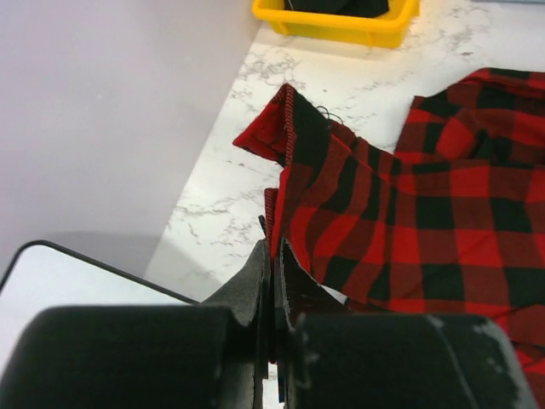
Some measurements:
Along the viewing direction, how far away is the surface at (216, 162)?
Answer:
0.550 metres.
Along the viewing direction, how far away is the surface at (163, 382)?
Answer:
0.030 metres.
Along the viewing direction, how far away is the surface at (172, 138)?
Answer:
0.508 metres.
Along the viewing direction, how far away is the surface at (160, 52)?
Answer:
0.443 metres.
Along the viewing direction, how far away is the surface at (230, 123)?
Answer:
0.561 metres.
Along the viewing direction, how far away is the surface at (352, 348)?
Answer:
0.031 metres.
